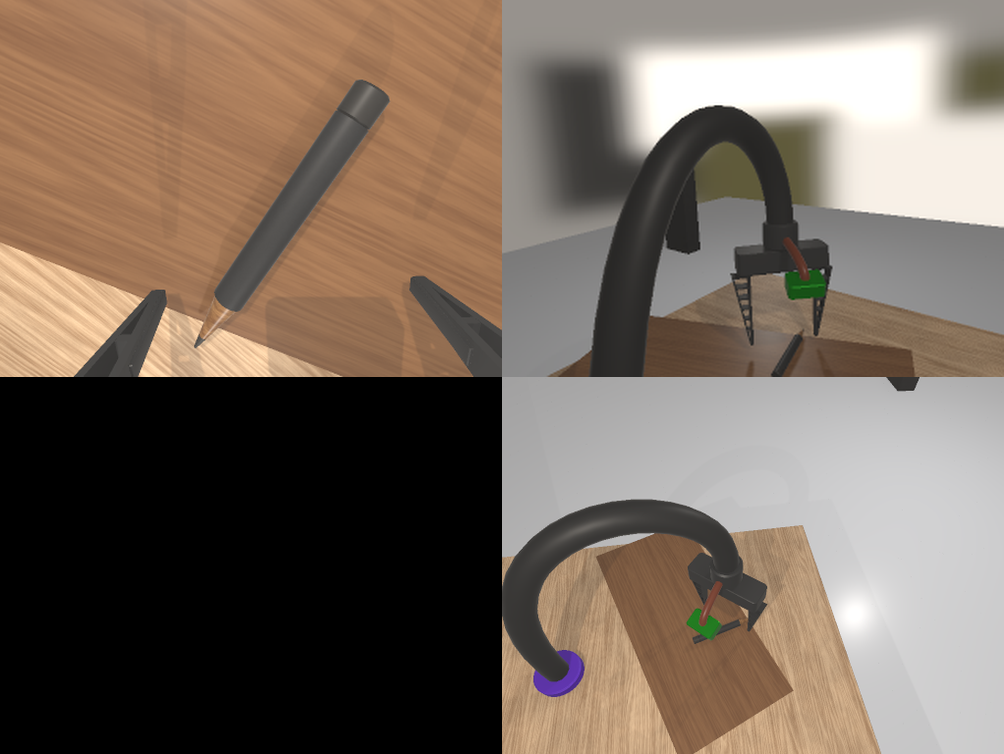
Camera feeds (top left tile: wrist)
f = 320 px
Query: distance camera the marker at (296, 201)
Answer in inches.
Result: 5.0 inches
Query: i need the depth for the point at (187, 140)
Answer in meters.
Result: 0.135 meters
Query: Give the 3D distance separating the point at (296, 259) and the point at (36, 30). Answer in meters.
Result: 0.142 meters
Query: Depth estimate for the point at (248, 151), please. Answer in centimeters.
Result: 13.6 centimeters
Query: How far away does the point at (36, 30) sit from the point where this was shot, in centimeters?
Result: 12.3 centimeters
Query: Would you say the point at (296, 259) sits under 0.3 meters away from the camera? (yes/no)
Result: yes
